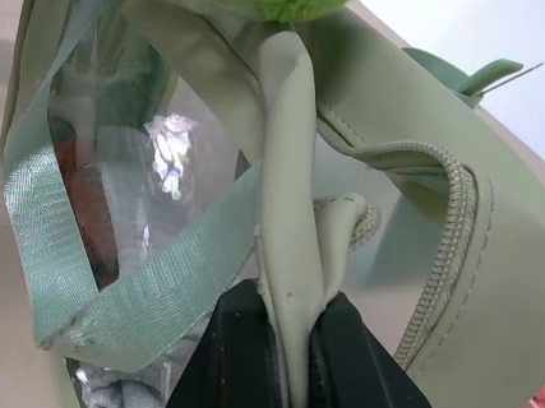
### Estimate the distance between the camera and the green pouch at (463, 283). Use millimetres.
92 mm.

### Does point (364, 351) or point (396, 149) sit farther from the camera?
Point (396, 149).

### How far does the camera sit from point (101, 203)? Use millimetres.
195 mm.

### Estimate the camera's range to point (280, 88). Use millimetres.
106 mm.

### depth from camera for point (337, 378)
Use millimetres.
64 mm.

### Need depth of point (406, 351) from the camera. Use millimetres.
90 mm.

